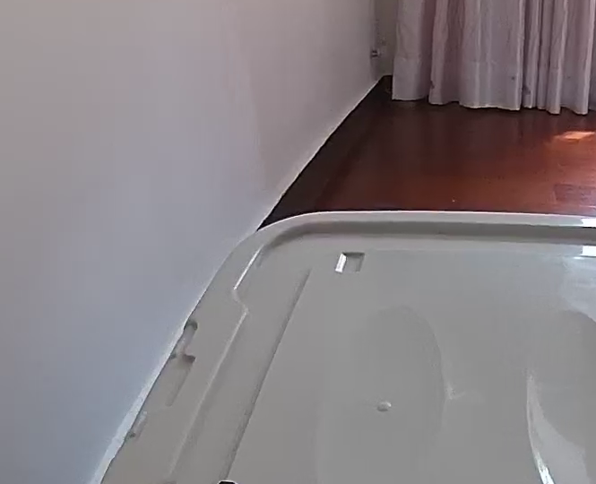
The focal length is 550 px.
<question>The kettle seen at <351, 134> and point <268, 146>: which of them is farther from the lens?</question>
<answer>no kettle visible</answer>
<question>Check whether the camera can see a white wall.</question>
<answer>yes</answer>
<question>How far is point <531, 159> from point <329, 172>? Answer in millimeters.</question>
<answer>roughly 574 millimetres</answer>
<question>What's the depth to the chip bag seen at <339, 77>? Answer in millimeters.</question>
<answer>not in this picture</answer>
